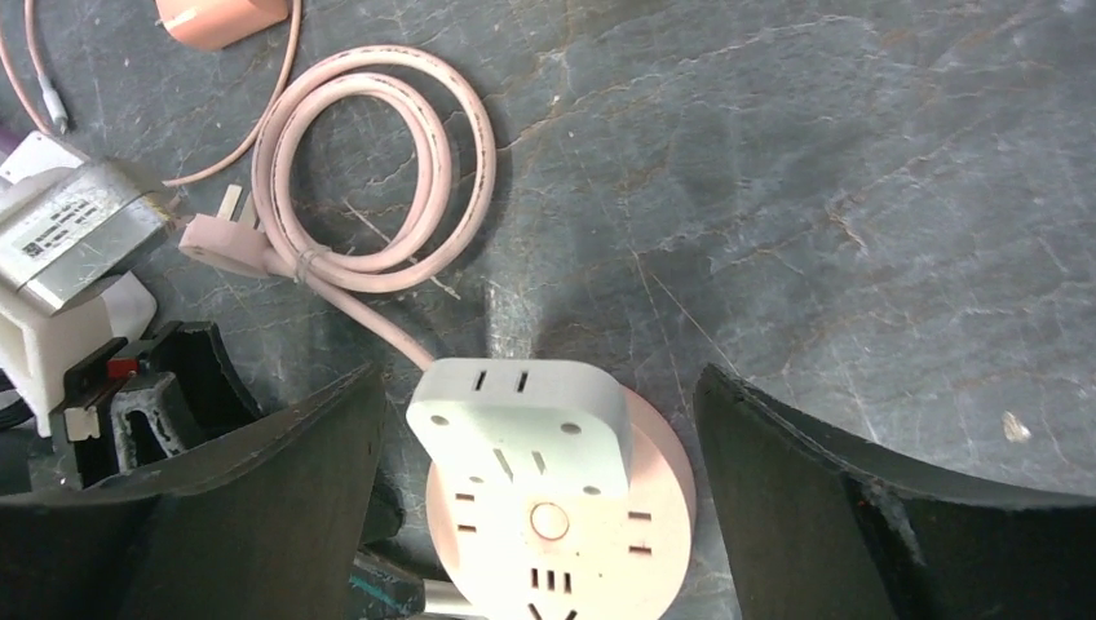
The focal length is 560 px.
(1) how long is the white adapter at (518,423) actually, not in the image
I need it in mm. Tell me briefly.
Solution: close to 68 mm
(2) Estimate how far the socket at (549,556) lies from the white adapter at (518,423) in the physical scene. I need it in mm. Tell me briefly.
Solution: Approximately 71 mm.
